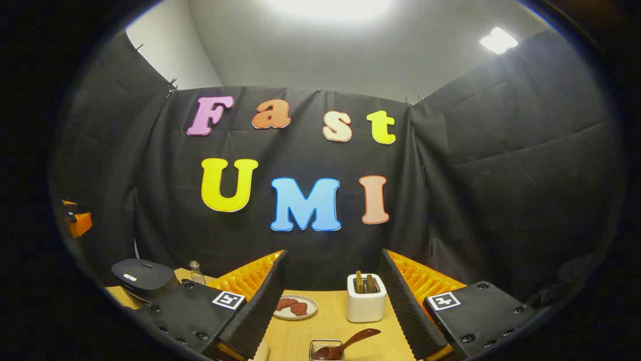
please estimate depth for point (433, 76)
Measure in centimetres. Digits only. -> 210.7
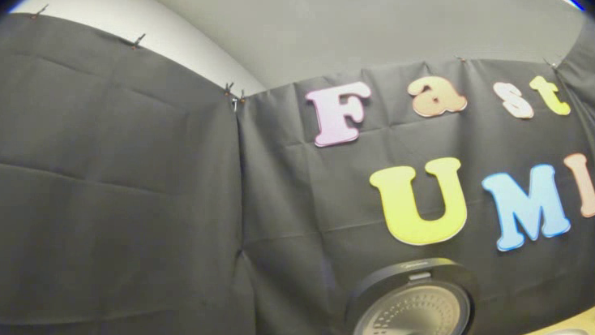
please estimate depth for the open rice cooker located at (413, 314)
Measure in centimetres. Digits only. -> 32.1
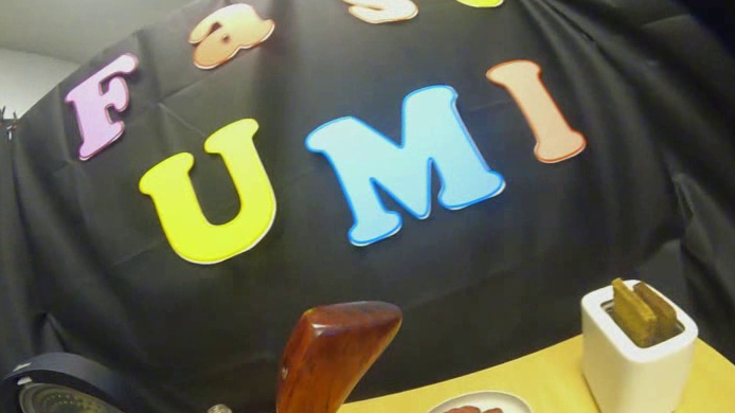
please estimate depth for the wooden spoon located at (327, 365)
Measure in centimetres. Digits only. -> 8.7
